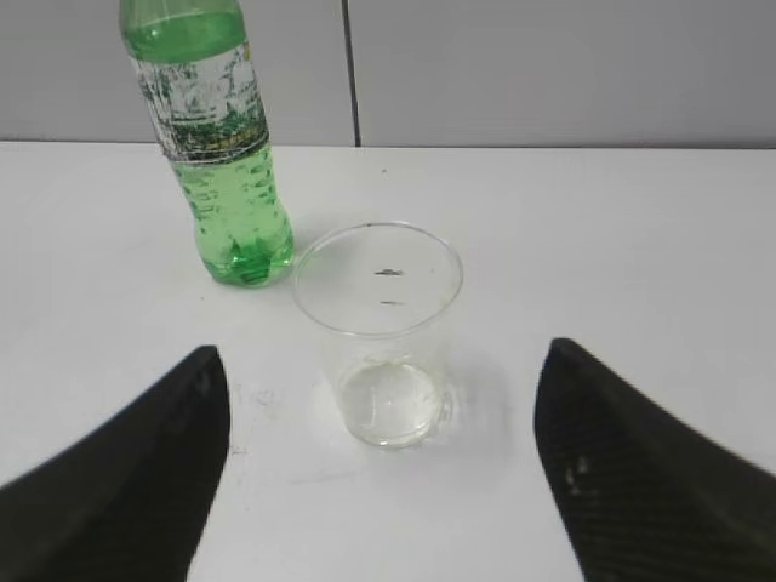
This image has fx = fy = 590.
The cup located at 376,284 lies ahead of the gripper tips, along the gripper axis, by 0.169 m.
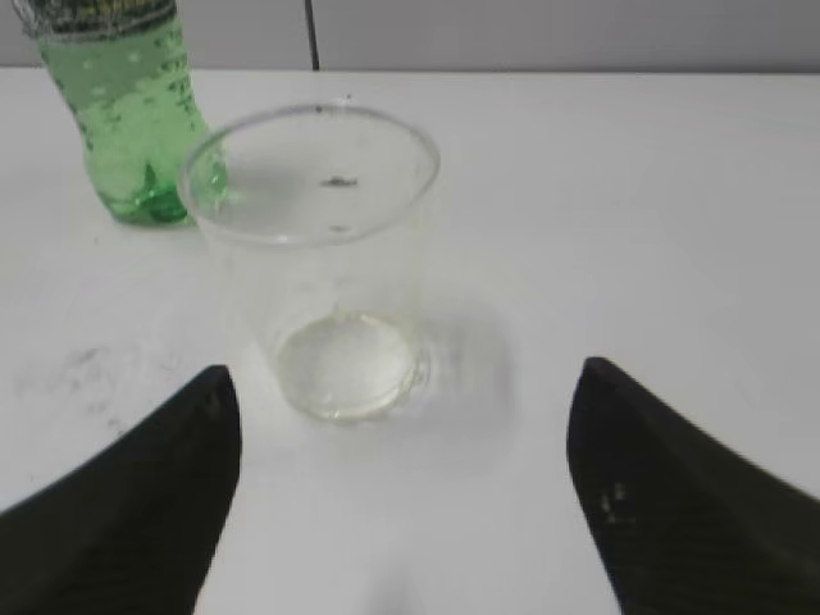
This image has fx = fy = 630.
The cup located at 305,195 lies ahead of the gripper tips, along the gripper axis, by 0.118 m.
